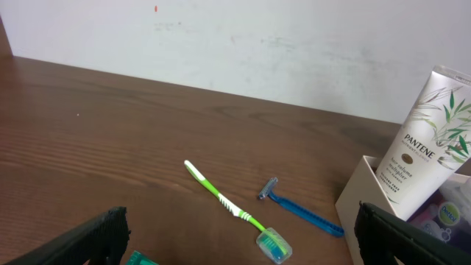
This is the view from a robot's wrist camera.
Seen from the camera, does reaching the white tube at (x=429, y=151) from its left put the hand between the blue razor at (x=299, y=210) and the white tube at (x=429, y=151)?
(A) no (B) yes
B
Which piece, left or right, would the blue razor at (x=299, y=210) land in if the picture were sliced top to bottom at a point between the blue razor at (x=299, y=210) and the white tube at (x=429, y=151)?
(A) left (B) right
A
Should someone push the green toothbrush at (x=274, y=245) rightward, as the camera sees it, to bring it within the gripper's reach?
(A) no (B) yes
A
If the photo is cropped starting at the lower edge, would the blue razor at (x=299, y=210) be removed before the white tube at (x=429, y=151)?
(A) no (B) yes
B
